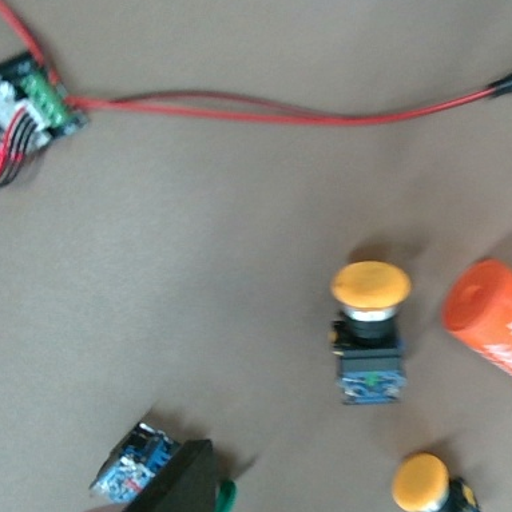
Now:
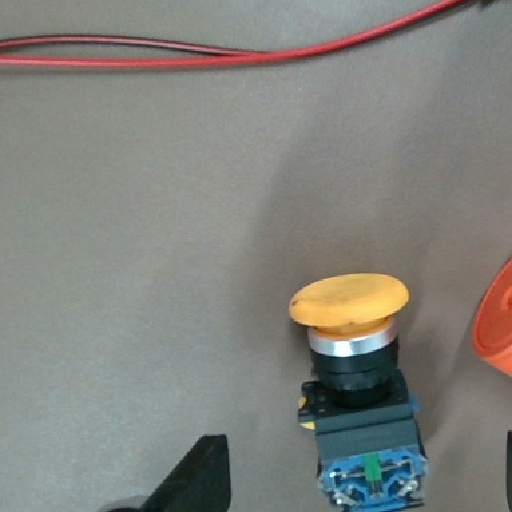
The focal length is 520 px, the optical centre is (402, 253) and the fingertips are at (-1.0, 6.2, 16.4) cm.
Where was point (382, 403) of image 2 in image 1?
[383, 346]
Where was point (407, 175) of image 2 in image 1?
[418, 204]
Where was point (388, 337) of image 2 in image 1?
[392, 311]
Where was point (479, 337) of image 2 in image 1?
[447, 316]
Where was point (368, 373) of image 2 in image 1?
[377, 331]
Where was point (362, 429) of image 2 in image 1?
[368, 359]
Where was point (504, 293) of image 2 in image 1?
[466, 288]
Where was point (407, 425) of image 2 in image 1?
[396, 360]
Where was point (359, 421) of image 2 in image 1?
[367, 354]
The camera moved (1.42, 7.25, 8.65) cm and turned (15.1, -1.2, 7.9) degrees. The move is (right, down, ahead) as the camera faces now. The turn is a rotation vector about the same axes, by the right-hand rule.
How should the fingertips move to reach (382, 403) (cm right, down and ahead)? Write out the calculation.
Match in image 1: (383, 346)
Lens distortion: small
Without the rotation = (383, 346) rotated by (-15.1, 1.2, -7.9) degrees = (417, 499)
Shift in y = 499 - 403 = 96 px
Pixels from centre = 499 - 253 = 246 px
Depth = (focal length * move down - pixels from centre * move ahead) / shift = (520 * 7.25 - 246 * 8.65) / 96 = (3770 - 2127.9) / 96 = 1642.1 / 96 = 17.1 cm
Right of the camera = (x - centre x) * depth / focal length = (382 - 402) * 17.1 / 520 = -0.7 cm
Down from the camera = (y - centre y) * depth / focal length = (403 - 253) * 17.1 / 520 = 4.9 cm
From the fingertips = (right, down, depth) - fingertips = (-0.7, 4.9, 17.1) - (-1.0, 6.2, 16.4) = (0.3, -1.3, 0.7) cm
Between the fingers? maybe
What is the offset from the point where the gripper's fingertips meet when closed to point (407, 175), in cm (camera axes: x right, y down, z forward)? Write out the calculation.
Match in image 1: (418, 204)
Lens distortion: small
Without the rotation = (418, 204) rotated by (-15.1, 1.2, -7.9) degrees = (432, 339)
Shift in y = 339 - 175 = 164 px
Pixels from centre = 339 - 253 = 86 px
Depth = (focal length * move down - pixels from centre * move ahead) / shift = (520 * 7.25 - 86 * 8.65) / 164 = (3770 - 743.9) / 164 = 3026.1 / 164 = 18.5 cm
Right of the camera = (x - centre x) * depth / focal length = (407 - 402) * 18.5 / 520 = 0.2 cm
Down from the camera = (y - centre y) * depth / focal length = (175 - 253) * 18.5 / 520 = -2.8 cm
From the fingertips = (right, down, depth) - fingertips = (0.2, -2.8, 18.5) - (-1.0, 6.2, 16.4) = (1.2, -9.0, 2.1) cm
Between the fingers? no
